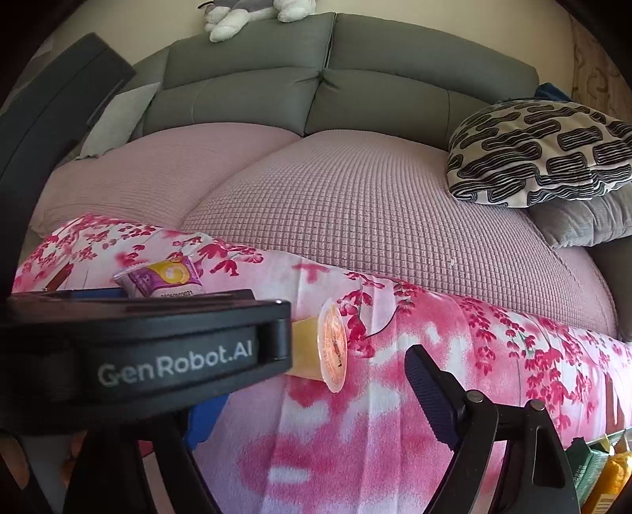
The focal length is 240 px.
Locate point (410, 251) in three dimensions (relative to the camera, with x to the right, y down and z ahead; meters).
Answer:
(0.082, -0.025, 0.210)

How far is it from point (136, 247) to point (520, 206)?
0.471 metres

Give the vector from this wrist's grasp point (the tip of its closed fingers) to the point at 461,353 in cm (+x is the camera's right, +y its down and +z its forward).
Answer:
(9.1, 1.2, 0.5)

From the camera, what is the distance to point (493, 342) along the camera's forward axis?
0.458 ft

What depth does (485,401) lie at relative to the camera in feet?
0.211

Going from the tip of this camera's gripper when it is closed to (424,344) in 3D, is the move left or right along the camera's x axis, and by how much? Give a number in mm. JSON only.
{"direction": "right", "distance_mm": 64}

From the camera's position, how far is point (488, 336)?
14.4cm

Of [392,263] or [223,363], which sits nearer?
[223,363]

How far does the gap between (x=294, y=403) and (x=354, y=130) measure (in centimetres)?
67.7

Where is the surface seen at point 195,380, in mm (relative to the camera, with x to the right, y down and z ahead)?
(-27, 22, 44)

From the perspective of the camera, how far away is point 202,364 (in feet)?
0.150

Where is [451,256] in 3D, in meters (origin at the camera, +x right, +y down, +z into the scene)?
(0.126, -0.022, 0.210)

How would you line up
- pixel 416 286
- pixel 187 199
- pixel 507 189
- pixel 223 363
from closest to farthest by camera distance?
1. pixel 223 363
2. pixel 416 286
3. pixel 507 189
4. pixel 187 199

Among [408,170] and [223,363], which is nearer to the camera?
[223,363]

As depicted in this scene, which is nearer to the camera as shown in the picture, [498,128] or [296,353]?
[296,353]

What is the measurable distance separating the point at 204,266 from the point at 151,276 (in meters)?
0.055

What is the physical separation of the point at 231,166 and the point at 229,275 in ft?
1.080

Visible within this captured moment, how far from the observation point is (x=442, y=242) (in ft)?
0.718

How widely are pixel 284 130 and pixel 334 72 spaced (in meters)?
0.255

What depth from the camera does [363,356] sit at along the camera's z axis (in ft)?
0.451

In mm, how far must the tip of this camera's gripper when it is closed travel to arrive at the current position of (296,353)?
25

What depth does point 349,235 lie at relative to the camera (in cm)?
22.0

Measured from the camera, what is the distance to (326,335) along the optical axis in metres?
0.111

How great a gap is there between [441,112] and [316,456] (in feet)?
2.449

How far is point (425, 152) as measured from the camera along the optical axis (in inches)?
17.34

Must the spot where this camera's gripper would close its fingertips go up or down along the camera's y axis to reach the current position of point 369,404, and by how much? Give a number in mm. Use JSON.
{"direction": "down", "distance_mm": 31}

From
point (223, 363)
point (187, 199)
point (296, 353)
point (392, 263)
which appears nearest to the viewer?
point (223, 363)
